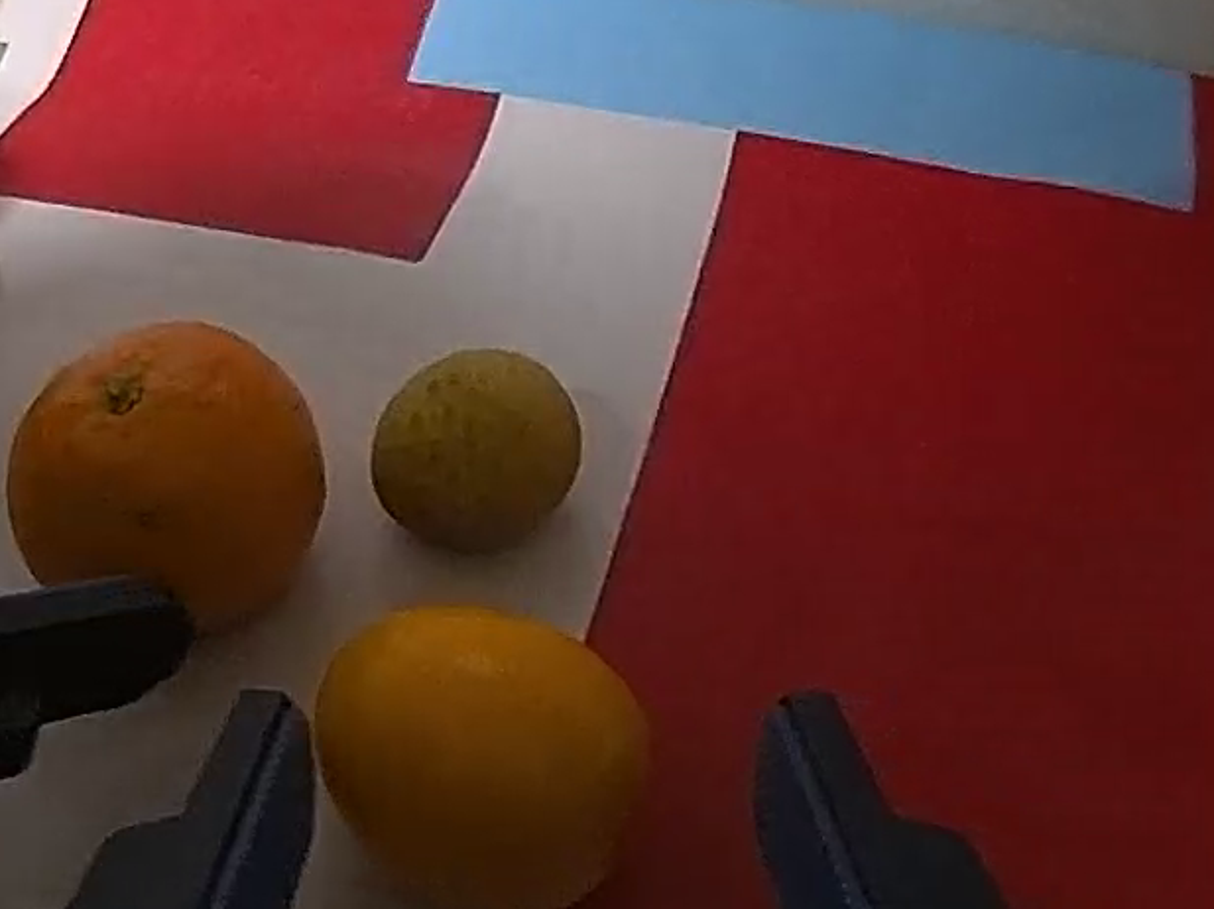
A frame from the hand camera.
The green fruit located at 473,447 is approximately 2.8 centimeters in width.
